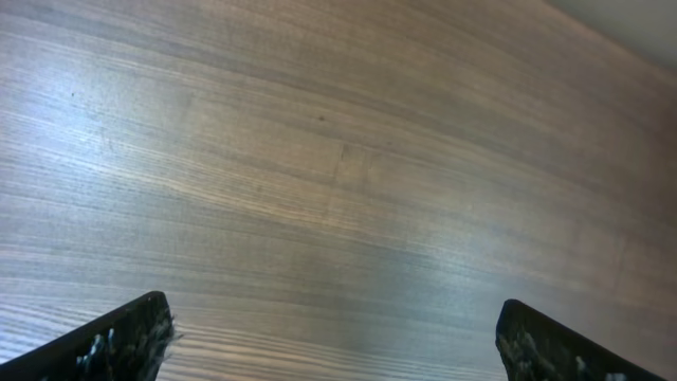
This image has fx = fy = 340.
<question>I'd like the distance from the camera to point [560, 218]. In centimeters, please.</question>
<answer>48.7 centimeters</answer>
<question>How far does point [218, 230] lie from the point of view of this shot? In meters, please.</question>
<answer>0.347 meters</answer>
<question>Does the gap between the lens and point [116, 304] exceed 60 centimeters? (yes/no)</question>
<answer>No</answer>
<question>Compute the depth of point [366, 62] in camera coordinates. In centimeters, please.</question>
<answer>39.7 centimeters</answer>
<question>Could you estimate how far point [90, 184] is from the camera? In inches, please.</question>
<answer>12.3 inches</answer>
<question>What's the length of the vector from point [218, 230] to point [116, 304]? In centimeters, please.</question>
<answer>11.3 centimeters</answer>
